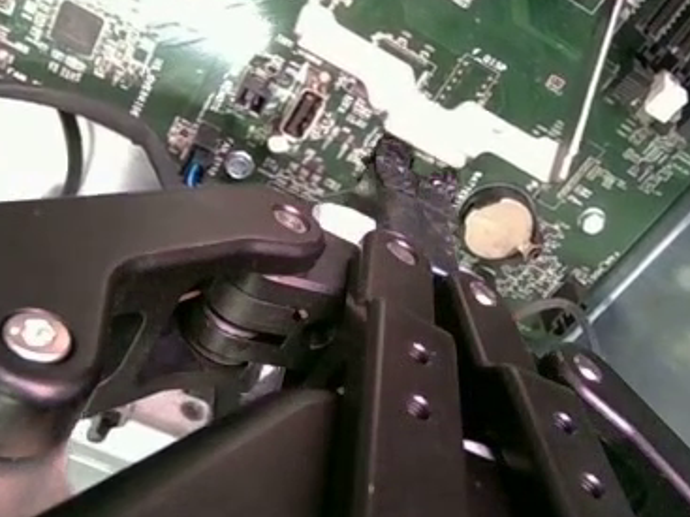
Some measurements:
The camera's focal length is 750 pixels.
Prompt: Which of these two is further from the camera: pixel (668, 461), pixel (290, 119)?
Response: Pixel (290, 119).

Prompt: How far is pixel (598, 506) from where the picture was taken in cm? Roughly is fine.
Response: 8 cm.

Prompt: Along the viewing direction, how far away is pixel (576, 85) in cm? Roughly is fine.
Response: 19 cm.

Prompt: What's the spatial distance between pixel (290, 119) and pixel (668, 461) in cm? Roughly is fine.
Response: 12 cm.

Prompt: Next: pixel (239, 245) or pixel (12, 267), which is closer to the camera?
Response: Pixel (12, 267).

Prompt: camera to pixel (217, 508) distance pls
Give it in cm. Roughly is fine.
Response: 7 cm.

